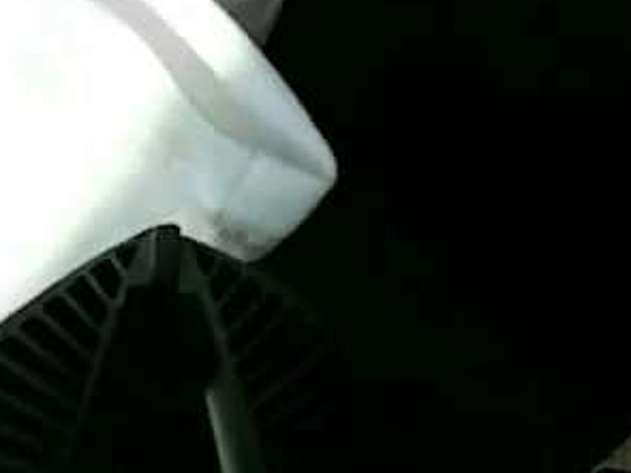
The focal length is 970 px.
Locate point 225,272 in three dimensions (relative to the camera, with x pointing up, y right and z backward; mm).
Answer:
(-4, -11, -121)

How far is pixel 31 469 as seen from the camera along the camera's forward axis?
9.0cm

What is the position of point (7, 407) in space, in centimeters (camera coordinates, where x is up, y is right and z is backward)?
(-1.7, -3.0, -9.7)

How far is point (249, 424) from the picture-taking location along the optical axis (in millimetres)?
96

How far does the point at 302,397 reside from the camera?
0.099 meters

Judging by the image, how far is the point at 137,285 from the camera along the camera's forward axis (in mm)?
118

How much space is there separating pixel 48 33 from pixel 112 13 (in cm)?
1.1

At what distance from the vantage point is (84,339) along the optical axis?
0.109 m

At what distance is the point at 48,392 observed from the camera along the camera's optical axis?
10.0cm

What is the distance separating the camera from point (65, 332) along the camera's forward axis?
0.108m

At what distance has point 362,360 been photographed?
10.3 cm

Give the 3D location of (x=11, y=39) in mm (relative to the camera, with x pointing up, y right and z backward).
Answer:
(31, -47, -148)

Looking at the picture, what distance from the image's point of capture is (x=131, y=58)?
0.146 m
